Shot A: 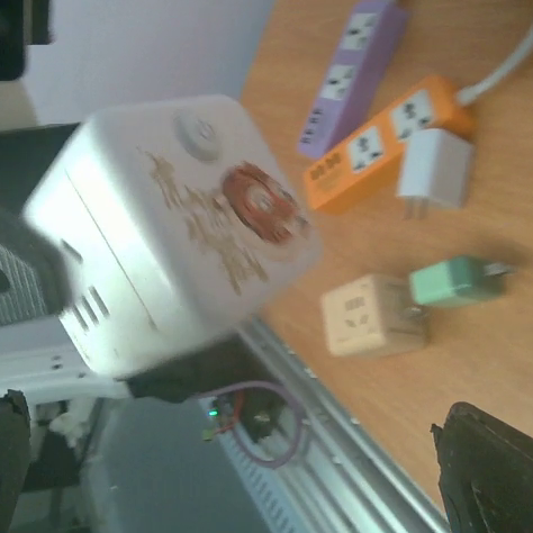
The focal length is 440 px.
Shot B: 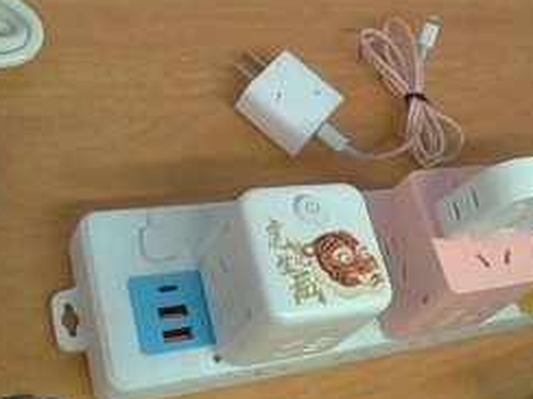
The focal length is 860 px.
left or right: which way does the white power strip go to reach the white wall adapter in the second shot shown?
right

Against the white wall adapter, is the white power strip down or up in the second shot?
down

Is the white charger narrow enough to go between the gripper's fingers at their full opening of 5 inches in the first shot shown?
yes

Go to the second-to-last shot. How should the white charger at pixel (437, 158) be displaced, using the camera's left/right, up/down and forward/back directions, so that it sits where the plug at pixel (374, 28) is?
left by 0.6 inches / up by 5.6 inches / forward by 3.6 inches

